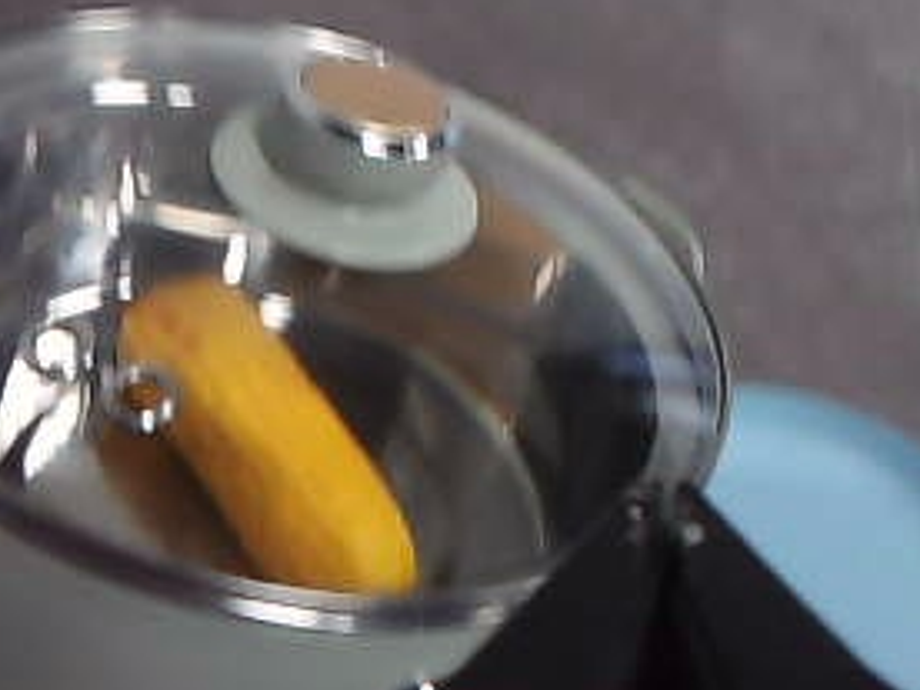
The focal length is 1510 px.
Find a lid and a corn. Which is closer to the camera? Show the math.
Lid: at (388, 228), depth ≈ 37.2 cm
Corn: at (308, 501), depth ≈ 41.7 cm
Depths: 37.2 < 41.7
Answer: lid
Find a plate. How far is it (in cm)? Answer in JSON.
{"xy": [891, 545], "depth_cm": 61.9}
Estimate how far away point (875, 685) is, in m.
0.09
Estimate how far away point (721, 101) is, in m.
0.91
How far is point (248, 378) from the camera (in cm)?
43.5
